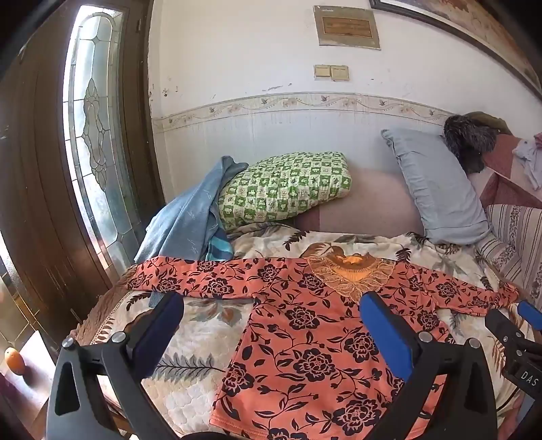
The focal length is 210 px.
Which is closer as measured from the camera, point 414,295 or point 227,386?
point 227,386

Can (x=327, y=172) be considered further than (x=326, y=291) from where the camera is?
Yes

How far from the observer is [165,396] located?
259 mm

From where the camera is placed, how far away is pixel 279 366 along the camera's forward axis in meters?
0.326

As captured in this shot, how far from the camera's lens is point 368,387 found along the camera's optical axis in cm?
26.0

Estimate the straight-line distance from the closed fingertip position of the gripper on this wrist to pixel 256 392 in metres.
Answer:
0.276

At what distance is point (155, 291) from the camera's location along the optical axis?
504mm

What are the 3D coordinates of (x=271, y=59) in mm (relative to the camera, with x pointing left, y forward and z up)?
(-5, 787, 885)

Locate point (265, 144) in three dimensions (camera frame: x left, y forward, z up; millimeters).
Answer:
(25, 1012, 459)

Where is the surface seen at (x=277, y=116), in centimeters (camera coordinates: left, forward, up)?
(-3.7, 92.9, 58.8)

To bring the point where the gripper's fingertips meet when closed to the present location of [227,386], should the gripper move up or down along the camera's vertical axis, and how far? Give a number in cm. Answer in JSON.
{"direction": "down", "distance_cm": 23.3}

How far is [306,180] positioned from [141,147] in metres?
0.957

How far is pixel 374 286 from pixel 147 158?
1.287 meters

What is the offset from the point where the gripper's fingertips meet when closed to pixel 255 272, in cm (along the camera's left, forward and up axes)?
(4.1, 44.1, -7.6)

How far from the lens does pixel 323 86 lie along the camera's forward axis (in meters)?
0.809

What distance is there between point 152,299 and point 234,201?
428 mm

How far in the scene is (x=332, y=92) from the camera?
813mm

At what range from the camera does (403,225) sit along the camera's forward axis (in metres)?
0.701

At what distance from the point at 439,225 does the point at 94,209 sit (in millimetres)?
1435

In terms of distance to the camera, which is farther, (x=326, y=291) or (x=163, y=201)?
(x=163, y=201)

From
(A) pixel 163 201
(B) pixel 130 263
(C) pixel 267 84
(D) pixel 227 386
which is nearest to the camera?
(D) pixel 227 386

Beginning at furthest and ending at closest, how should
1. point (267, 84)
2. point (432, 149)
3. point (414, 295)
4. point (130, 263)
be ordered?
point (130, 263) > point (267, 84) > point (432, 149) > point (414, 295)

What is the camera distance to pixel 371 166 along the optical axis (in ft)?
3.068

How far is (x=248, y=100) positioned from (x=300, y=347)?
108.1 cm

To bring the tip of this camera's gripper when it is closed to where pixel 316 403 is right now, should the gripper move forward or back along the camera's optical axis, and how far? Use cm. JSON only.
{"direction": "forward", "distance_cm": 12.0}

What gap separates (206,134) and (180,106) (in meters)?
0.264

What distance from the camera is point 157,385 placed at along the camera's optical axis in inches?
10.89
